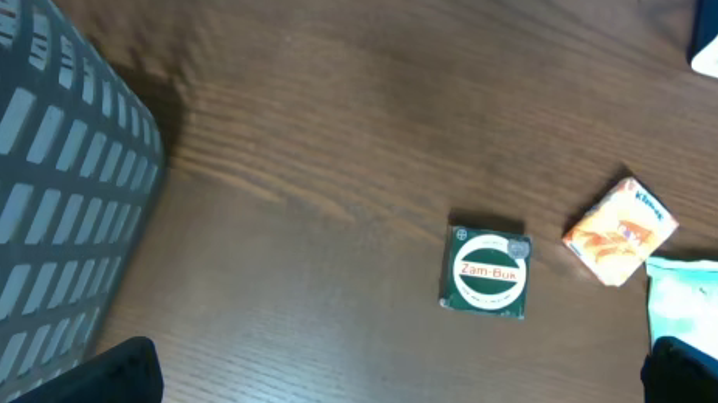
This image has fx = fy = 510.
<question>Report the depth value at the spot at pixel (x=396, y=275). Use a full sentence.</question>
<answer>The camera sees the spot at pixel (x=396, y=275) at a depth of 40.5 cm.</answer>
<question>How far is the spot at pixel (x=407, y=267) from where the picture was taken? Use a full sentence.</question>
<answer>Measured from the camera, the spot at pixel (x=407, y=267) is 40.5 cm away.</answer>
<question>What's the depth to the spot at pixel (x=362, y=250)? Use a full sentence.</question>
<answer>The spot at pixel (x=362, y=250) lies at roughly 40.7 cm from the camera.</answer>
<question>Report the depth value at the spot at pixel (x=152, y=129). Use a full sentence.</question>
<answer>The estimated depth of the spot at pixel (x=152, y=129) from the camera is 37.1 cm.</answer>
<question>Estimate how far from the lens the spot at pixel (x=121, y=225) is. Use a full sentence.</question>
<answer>The camera depth at the spot at pixel (x=121, y=225) is 35.6 cm.</answer>
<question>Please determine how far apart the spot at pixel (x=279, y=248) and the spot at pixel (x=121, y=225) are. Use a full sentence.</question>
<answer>A string stretched from the spot at pixel (x=279, y=248) to the spot at pixel (x=121, y=225) would measure 11.4 cm.</answer>
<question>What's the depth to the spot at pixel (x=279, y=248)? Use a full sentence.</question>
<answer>The distance between the lens and the spot at pixel (x=279, y=248) is 40.9 cm.</answer>
